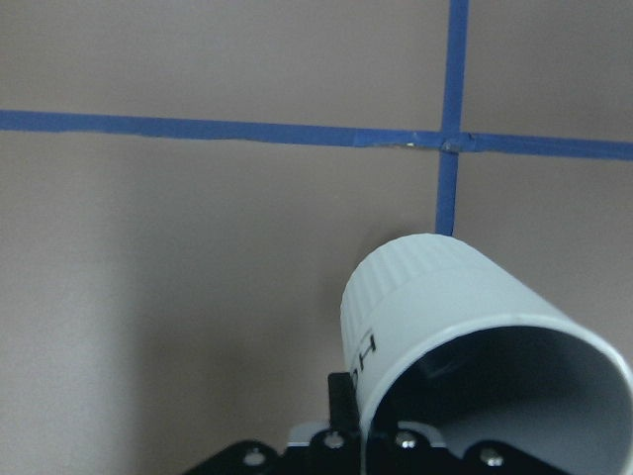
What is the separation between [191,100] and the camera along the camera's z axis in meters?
0.23

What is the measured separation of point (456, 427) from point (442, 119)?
0.15 meters

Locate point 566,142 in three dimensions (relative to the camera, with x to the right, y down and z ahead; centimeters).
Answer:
(12.9, -5.0, 24.0)

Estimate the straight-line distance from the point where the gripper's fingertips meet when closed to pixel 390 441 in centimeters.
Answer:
4.8

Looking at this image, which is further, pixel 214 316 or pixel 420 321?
pixel 214 316

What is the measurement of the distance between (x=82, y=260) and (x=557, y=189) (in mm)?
245

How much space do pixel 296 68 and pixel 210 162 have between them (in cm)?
6.4

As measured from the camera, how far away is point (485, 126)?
0.24m

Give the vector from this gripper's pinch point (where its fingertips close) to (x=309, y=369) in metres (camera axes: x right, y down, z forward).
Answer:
(-0.018, 0.009, 0.073)

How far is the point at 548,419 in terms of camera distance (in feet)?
0.52

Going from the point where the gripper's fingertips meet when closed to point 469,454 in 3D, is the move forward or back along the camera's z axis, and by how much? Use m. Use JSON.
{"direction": "back", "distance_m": 0.054}

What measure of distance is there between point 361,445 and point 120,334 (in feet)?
0.51

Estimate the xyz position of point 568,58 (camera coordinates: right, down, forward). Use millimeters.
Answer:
(130, -94, 240)

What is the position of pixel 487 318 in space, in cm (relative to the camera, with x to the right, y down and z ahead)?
(4.5, 2.2, 12.3)

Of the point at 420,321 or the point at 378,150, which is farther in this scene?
the point at 378,150

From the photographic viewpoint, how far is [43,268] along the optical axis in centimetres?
22.4

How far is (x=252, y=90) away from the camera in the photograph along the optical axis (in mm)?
229

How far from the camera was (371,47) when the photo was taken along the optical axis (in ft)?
0.76

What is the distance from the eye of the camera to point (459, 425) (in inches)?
7.17

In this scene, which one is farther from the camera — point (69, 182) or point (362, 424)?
point (69, 182)

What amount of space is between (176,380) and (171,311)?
0.04 metres

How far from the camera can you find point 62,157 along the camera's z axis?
224mm

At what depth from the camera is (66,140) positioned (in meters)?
0.22

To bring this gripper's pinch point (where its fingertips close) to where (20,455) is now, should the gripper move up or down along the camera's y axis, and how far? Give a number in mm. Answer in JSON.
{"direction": "down", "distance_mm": 50}

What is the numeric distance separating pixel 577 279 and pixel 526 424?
4.26 inches
